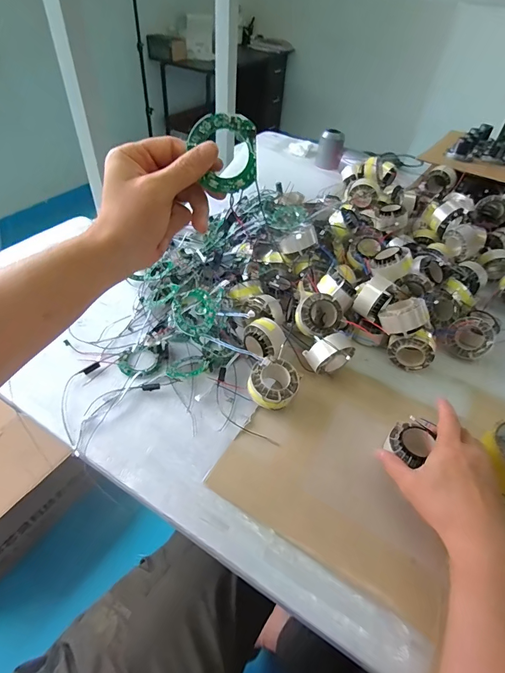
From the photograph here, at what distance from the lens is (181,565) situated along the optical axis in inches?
19.02

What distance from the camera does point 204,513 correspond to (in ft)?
1.327

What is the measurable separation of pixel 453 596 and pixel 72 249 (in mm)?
444

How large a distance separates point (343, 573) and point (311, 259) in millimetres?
474

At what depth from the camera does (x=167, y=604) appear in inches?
17.59

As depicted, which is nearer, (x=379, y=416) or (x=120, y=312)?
(x=379, y=416)

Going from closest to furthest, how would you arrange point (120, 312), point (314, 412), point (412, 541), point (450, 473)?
point (450, 473), point (412, 541), point (314, 412), point (120, 312)

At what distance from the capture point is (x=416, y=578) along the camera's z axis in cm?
37.2

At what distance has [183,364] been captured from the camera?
0.536 metres

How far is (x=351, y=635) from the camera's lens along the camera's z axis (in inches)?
13.37

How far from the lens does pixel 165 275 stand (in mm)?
651

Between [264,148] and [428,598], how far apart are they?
1244 mm

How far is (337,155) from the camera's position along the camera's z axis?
1085 millimetres

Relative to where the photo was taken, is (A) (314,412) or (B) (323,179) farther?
(B) (323,179)

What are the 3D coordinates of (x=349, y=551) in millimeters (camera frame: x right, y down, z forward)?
(104, 230, 386)

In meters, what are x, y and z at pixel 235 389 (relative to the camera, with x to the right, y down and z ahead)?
(-0.025, 0.076, 0.520)

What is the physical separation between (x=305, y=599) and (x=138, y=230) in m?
0.384

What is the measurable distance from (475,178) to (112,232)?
93.5cm

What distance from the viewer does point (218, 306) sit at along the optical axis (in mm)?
584

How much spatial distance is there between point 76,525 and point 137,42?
2660mm

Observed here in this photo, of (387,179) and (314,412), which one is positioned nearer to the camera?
(314,412)

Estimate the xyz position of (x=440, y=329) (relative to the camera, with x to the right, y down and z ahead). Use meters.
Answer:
(0.321, -0.011, 0.616)

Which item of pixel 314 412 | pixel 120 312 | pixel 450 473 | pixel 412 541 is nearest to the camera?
pixel 450 473
